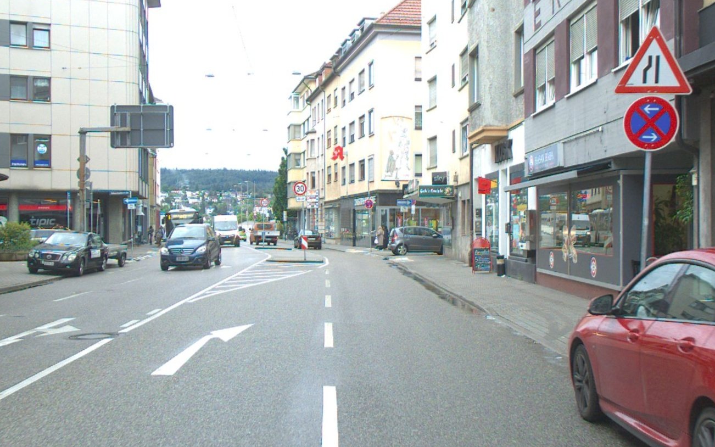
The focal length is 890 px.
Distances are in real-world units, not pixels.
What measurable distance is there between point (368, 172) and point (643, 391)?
5764 centimetres

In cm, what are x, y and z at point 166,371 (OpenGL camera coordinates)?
(-203, -149, -935)

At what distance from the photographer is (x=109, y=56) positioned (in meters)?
54.1

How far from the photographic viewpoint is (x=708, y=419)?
5.11 metres

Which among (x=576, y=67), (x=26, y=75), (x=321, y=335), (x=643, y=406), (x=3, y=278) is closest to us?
(x=643, y=406)

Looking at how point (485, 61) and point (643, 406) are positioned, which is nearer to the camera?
point (643, 406)

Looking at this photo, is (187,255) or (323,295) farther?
(187,255)

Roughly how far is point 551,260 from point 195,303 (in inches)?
360

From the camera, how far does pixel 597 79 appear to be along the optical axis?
1707 cm

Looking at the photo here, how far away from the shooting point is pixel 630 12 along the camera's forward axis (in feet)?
51.3

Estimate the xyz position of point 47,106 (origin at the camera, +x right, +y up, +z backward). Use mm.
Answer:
(-18520, 6651, -52464)

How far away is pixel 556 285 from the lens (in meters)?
21.6

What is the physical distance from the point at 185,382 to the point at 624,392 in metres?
4.29

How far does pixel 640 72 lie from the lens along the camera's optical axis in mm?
10086

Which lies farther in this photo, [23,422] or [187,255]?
[187,255]

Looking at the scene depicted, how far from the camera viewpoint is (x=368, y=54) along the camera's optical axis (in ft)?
209

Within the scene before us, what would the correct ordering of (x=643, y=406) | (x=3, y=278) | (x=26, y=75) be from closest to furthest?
(x=643, y=406)
(x=3, y=278)
(x=26, y=75)

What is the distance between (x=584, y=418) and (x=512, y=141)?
19.7 metres

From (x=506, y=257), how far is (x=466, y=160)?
9.50m

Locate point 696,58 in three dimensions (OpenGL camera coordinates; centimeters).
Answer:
(413, 192, -1092)

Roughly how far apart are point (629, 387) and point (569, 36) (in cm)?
1401

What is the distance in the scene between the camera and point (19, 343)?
11.6m

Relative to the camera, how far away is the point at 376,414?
7406mm
